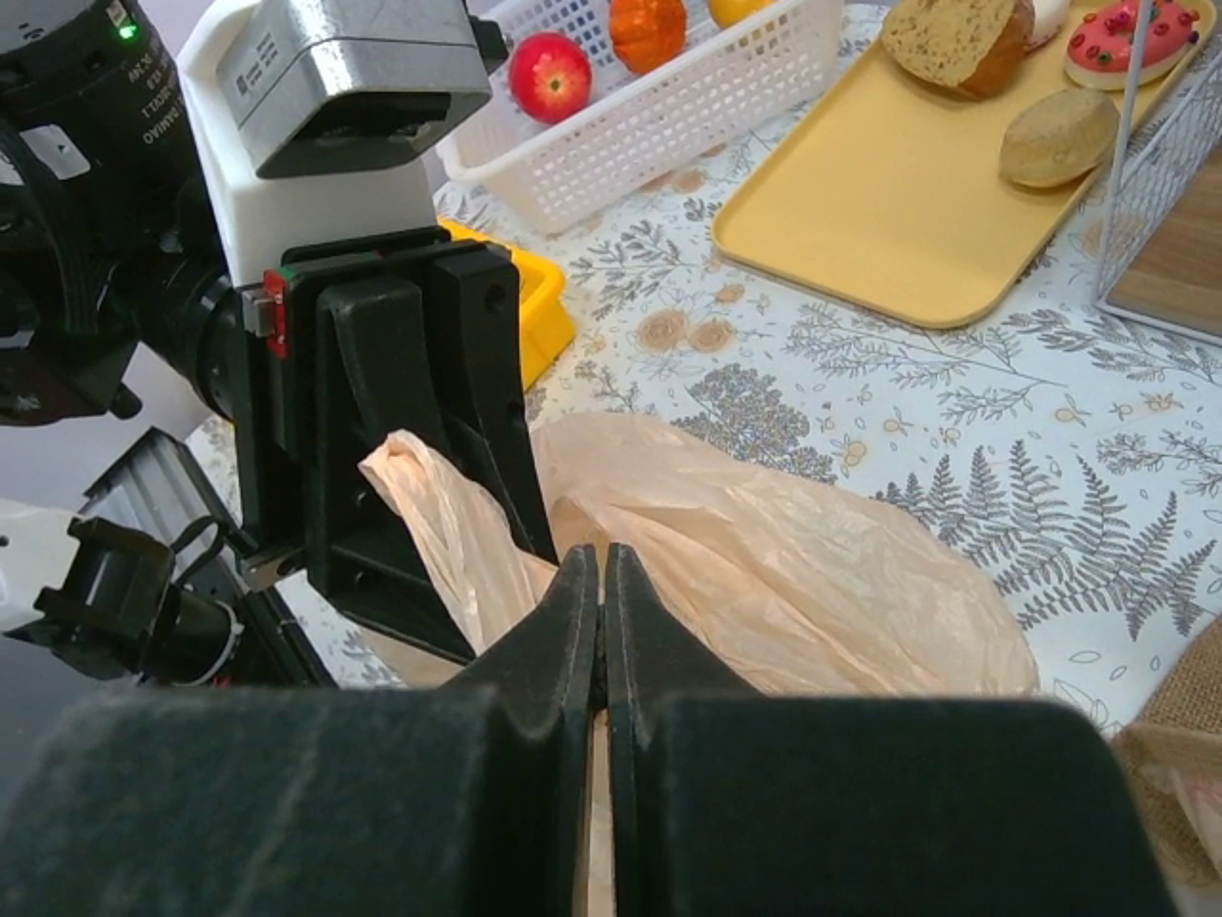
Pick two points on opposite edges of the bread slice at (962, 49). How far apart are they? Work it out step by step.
True size ≈ 10.1 cm
Edge pixels: (886, 49), (1024, 49)
Apparent size = 1024 - 886 = 138 px
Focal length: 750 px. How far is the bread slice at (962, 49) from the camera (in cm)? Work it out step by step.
Depth = focal length × true size / apparent size = 750 × 10.1 / 138 = 54.9 cm
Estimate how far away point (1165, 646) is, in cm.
32.6
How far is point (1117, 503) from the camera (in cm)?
36.4
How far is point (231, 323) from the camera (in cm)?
20.6
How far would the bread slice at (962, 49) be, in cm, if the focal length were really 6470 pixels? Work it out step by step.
Depth = focal length × true size / apparent size = 6470 × 10.1 / 138 = 473.5 cm
